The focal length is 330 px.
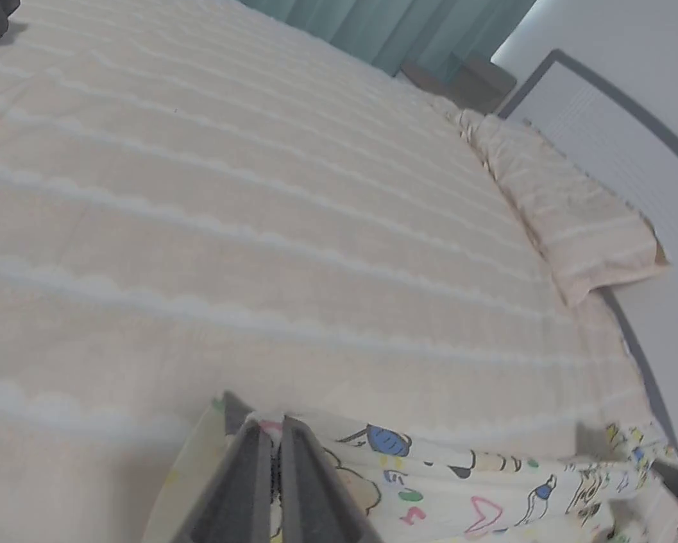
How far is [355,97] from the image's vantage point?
25.77 inches

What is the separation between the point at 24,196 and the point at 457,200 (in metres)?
0.586

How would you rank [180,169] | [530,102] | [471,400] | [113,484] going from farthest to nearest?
[530,102]
[471,400]
[180,169]
[113,484]

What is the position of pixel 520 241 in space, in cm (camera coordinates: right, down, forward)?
(36.4, -5.6, 63.8)

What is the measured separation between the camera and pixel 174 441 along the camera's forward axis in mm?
146

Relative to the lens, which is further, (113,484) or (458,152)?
(458,152)

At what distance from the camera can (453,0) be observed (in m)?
1.170

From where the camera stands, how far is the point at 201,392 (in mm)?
169

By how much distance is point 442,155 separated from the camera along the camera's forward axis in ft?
2.316

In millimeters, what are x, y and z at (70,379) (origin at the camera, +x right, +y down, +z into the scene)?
(-132, 58, 130)

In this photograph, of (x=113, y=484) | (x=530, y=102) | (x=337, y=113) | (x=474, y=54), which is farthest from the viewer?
(x=474, y=54)

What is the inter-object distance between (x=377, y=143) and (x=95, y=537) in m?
0.572

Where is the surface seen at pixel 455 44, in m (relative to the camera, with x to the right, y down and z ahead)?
(0.588, -1.045, 1.360)

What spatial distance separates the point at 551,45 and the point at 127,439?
5.528 feet

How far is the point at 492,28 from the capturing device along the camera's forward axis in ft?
4.201

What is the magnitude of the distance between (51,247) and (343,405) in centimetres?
21.5

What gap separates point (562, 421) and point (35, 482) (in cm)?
49.0

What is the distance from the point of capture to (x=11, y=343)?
0.389 ft

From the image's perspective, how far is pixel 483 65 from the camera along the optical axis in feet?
4.371

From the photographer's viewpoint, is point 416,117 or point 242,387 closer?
point 242,387

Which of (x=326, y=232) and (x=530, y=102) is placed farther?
(x=530, y=102)

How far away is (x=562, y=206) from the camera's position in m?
0.702

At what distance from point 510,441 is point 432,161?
512mm
